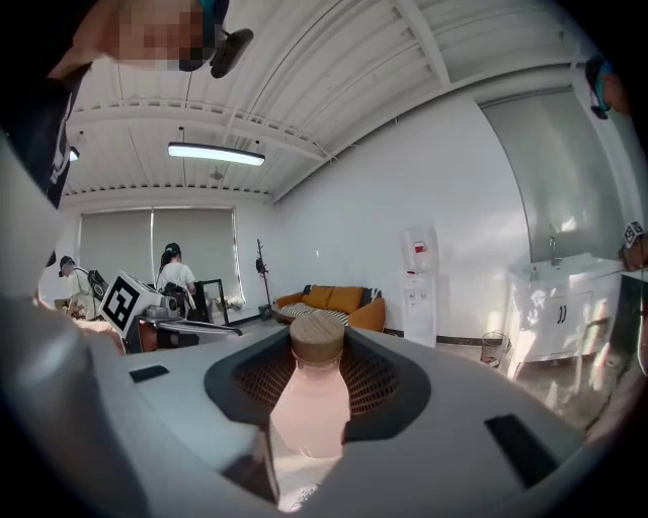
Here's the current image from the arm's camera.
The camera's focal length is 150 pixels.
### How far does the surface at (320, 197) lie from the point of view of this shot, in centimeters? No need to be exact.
About 227 cm

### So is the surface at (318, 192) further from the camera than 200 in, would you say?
No

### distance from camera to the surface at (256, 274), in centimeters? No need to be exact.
About 306 cm

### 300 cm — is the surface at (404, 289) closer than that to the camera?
Yes

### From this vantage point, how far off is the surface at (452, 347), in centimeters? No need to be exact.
About 106 cm

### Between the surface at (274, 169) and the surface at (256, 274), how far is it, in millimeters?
About 2123 mm

